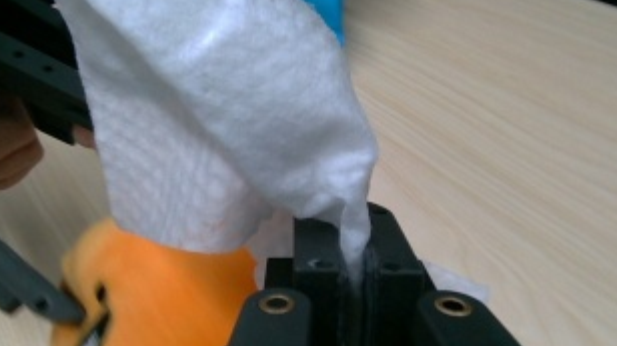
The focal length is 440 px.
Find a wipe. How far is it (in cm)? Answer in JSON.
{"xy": [235, 139], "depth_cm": 8.1}
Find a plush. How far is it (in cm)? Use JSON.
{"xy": [163, 295], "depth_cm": 11.6}
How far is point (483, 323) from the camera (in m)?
0.065
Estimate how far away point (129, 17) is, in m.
0.071
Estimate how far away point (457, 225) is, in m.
0.250
